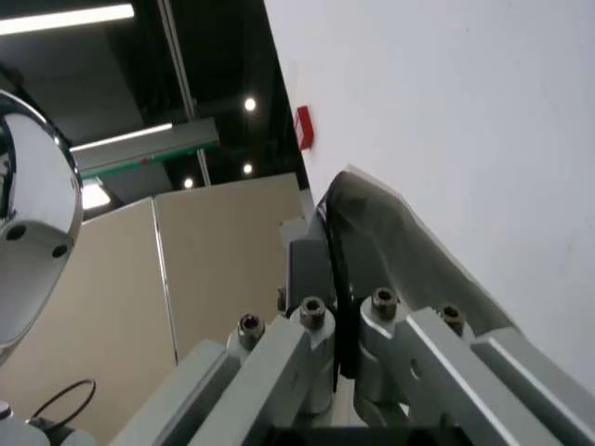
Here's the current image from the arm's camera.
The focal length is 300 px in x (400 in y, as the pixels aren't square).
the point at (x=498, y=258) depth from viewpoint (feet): 1.3
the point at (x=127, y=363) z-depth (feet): 7.3
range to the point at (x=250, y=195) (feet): 9.1
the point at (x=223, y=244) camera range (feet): 8.4
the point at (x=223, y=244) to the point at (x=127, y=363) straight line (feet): 3.2
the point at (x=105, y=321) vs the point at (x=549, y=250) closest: point at (x=549, y=250)
